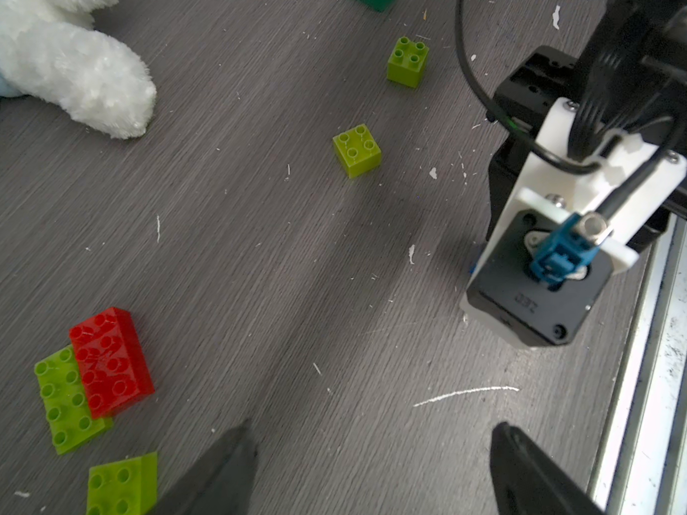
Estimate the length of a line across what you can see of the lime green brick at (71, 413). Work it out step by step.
Real span ≈ 6.5 cm
Opposite edges: (42, 360), (88, 442)
Apparent span = √((88 − 42)² + (442 − 360)²) = 94 px
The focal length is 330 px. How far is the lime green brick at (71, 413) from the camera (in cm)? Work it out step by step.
Distance = focal length × real span / apparent span = 330 × 6.5 / 94 = 22.8 cm
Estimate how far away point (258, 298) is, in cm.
26.4
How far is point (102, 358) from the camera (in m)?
0.23
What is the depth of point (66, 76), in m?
0.25
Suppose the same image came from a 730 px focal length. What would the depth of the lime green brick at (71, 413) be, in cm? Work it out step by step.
Distance = focal length × real span / apparent span = 730 × 6.5 / 94 = 50.5 cm
